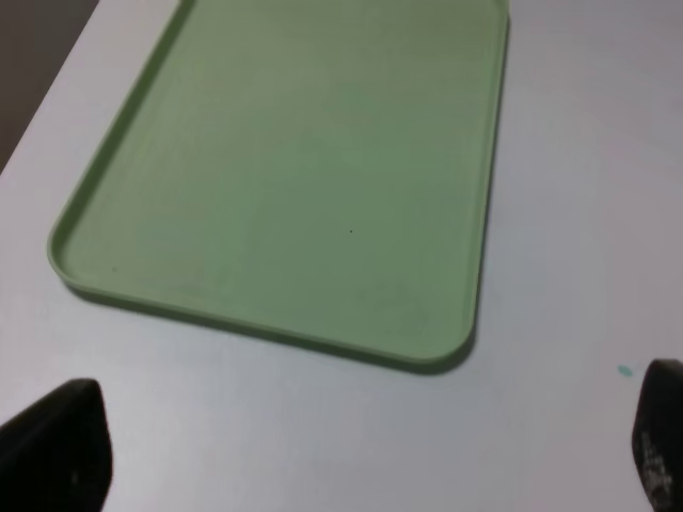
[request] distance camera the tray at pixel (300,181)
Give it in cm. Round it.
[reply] I'd say 44 cm.
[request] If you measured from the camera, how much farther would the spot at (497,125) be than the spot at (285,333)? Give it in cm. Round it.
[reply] Roughly 12 cm.
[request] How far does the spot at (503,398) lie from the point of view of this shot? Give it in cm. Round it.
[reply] About 37 cm.
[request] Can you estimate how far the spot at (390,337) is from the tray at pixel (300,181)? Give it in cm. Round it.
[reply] The distance is about 13 cm.
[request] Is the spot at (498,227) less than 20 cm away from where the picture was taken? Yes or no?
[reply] No
